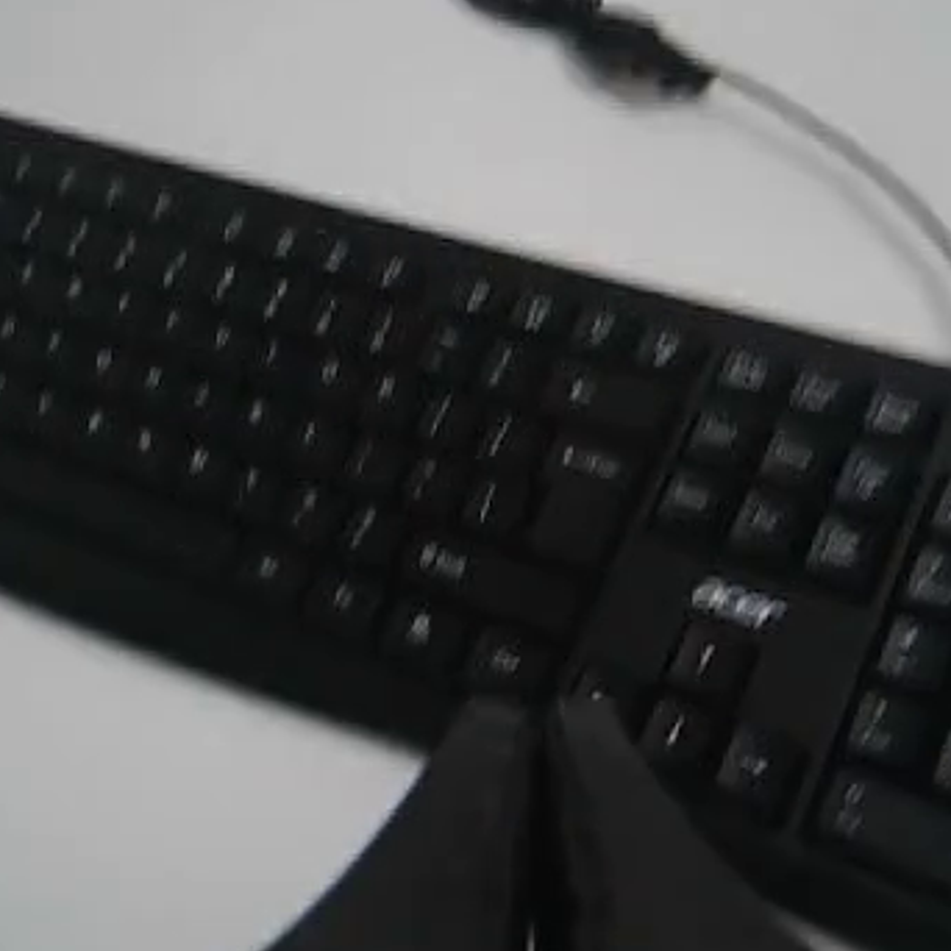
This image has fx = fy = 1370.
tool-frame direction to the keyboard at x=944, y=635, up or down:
Down
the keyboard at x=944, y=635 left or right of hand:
Right
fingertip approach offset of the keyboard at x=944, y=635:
7.0 inches
